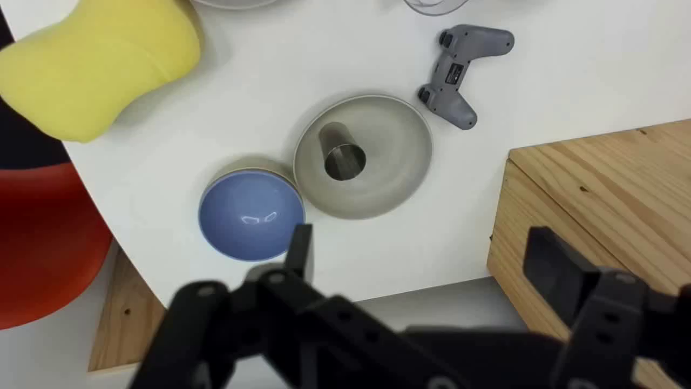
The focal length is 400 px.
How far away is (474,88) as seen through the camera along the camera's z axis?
24.55 inches

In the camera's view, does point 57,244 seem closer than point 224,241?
No

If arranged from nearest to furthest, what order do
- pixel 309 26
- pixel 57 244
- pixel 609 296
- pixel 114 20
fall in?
pixel 609 296, pixel 114 20, pixel 309 26, pixel 57 244

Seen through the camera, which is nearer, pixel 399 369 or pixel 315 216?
pixel 399 369

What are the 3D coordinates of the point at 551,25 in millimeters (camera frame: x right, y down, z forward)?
(304, -251, 587)

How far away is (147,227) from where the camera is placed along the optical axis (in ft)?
2.147

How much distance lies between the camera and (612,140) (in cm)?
69.5

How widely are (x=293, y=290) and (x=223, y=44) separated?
49.0cm

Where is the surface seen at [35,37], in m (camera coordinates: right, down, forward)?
(-0.328, -0.166, 0.417)

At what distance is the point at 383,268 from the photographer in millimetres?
826

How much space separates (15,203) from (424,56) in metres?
0.913

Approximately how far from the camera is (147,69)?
0.450 metres

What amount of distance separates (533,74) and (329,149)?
356 millimetres

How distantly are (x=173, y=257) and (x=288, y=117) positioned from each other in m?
0.333

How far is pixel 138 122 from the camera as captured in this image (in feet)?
1.825

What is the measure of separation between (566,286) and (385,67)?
1.630ft

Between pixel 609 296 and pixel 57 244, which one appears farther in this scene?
pixel 57 244

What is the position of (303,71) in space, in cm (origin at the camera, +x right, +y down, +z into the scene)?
(-6.1, -17.5, 55.8)

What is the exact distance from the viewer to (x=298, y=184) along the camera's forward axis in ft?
2.014

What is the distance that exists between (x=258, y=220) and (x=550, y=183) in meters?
0.460

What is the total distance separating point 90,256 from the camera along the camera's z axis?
698 millimetres

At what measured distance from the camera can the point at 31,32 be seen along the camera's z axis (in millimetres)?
470

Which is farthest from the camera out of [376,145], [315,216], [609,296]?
[315,216]
